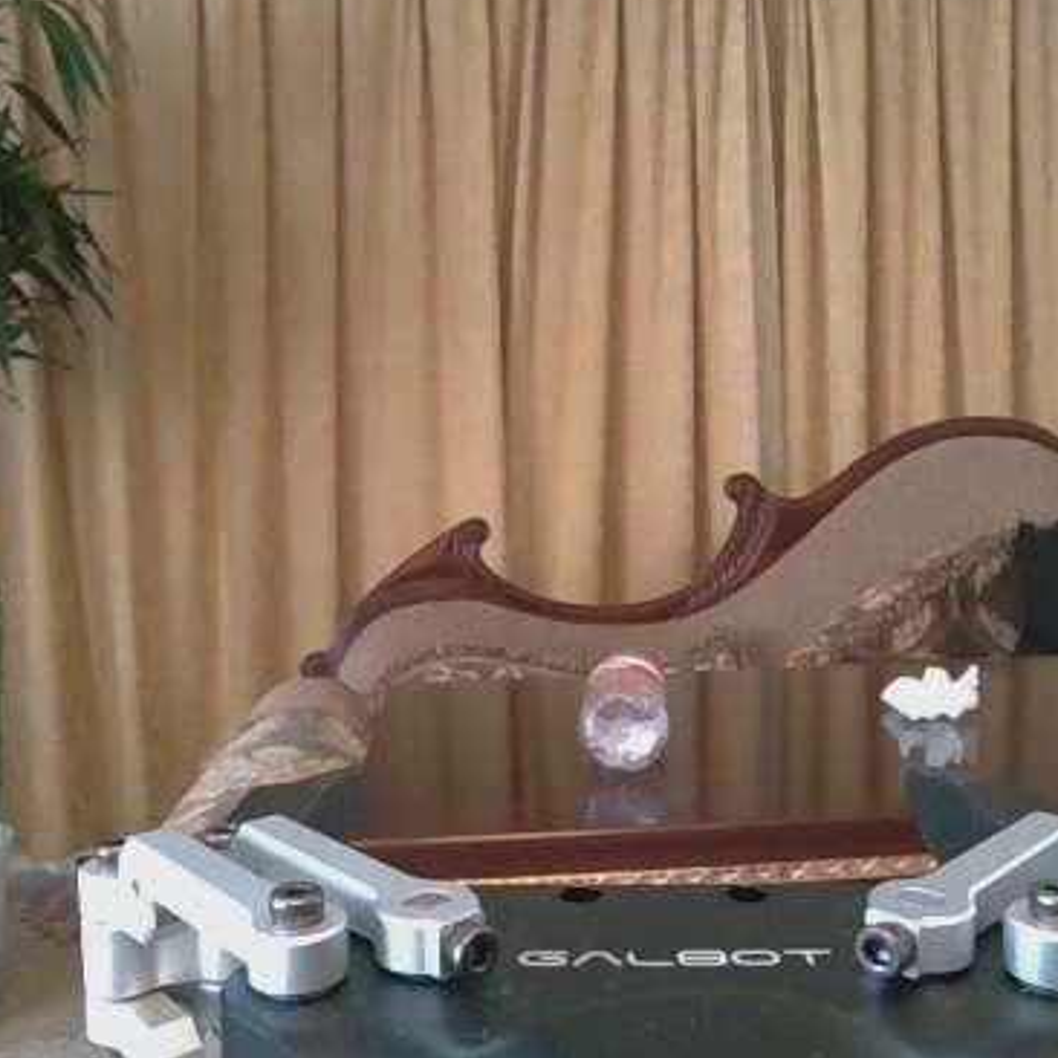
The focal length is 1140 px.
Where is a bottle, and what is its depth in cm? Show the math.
Position in the image: (622, 703)
Edge pixels: (582, 712), (666, 712)
Apparent size = 666 - 582 = 84 px
True size ≈ 6.1 cm
Distance = focal length * true size / apparent size = 1140 * 6.1 / 84 = 82.8 cm
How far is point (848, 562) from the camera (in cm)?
231.3
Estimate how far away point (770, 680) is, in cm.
106.9
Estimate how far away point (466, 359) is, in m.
2.77
